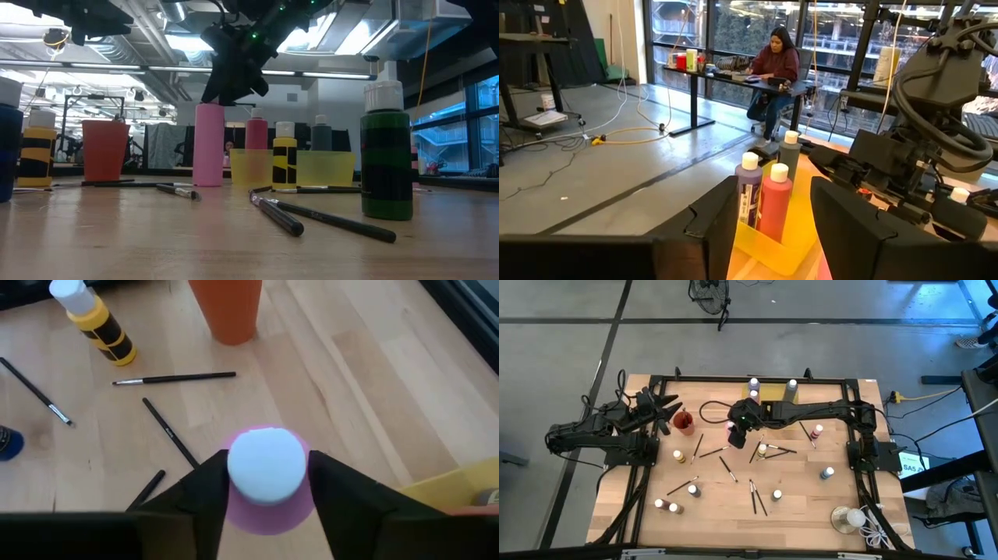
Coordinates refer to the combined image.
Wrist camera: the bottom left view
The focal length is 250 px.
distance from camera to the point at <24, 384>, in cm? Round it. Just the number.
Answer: 29
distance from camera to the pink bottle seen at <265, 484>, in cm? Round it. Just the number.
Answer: 9
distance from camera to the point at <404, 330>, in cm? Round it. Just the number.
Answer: 30
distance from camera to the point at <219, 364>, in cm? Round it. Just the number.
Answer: 29
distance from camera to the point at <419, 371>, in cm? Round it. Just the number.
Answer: 28
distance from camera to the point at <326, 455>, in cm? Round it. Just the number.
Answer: 10
